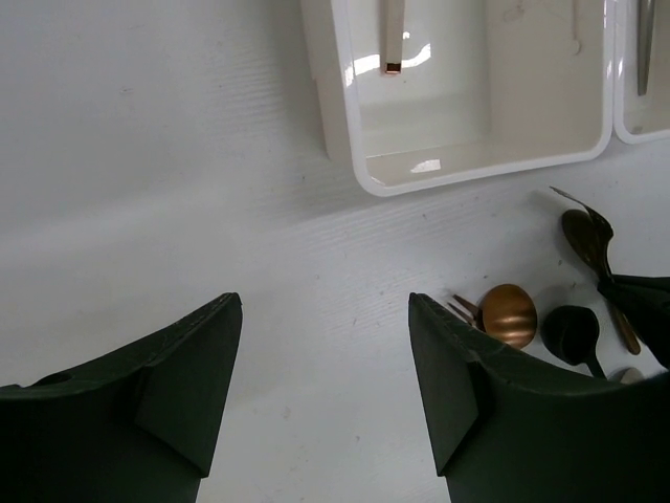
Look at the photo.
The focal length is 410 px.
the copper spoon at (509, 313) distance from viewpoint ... 0.323 m
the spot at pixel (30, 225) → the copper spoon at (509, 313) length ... 0.333 m
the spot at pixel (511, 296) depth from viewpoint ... 0.326 m
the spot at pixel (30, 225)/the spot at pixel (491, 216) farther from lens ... The spot at pixel (491, 216)
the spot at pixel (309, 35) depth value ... 0.248 m
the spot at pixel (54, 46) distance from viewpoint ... 0.222 m
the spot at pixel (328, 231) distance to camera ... 0.283 m
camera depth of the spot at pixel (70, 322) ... 0.254 m
